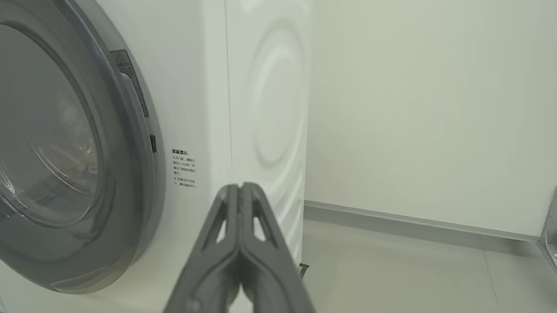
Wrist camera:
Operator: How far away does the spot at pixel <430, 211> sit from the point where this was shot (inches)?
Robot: 38.7 in
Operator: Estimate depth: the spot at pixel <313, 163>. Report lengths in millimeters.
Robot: 1009 mm
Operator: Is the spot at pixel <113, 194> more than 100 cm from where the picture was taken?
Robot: No
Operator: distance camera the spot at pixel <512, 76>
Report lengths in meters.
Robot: 0.833 m
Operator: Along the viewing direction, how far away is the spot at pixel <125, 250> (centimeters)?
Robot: 43.1 cm
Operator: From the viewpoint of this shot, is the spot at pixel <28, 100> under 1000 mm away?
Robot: Yes
